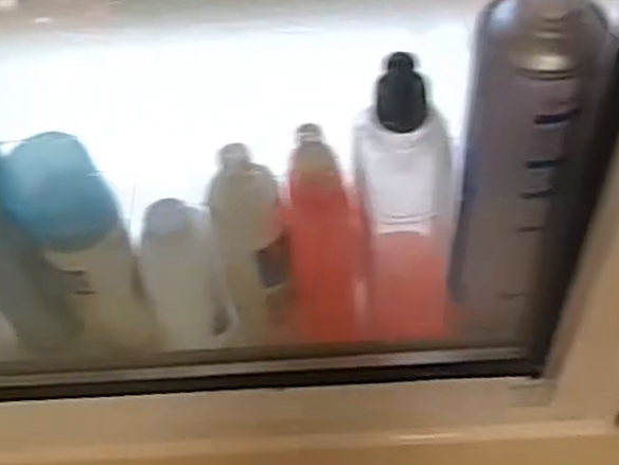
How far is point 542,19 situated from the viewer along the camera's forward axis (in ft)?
1.242

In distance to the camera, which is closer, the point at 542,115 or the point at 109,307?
the point at 542,115

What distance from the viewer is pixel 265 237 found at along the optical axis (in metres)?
0.496

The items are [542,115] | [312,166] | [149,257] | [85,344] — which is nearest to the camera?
[542,115]

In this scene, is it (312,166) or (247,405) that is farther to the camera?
(247,405)

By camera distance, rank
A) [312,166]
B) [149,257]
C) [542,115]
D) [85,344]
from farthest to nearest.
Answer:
1. [85,344]
2. [149,257]
3. [312,166]
4. [542,115]

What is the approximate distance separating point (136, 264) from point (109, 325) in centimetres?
6.9

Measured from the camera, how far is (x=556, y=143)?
0.411 metres

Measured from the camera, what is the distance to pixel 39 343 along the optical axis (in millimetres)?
586

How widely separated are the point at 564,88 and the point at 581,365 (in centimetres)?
16.1

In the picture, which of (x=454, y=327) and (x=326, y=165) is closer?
(x=326, y=165)

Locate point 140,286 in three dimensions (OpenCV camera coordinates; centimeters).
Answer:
(-10.7, 3.4, 53.6)

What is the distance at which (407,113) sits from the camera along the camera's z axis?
0.424m

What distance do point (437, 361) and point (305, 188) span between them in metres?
0.173

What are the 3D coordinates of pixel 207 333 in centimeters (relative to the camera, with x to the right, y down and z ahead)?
(-6.9, 6.8, 57.0)

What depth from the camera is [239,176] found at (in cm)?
47.5

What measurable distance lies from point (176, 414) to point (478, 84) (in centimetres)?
57.6

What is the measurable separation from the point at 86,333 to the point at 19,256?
0.100 m

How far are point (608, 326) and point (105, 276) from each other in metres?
0.294

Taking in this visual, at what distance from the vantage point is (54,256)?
50.0 centimetres

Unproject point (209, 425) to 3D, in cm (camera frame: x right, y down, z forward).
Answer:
(-10.5, 20.2, 88.7)

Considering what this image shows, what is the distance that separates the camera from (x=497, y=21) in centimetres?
39.4

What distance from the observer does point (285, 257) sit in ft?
1.668
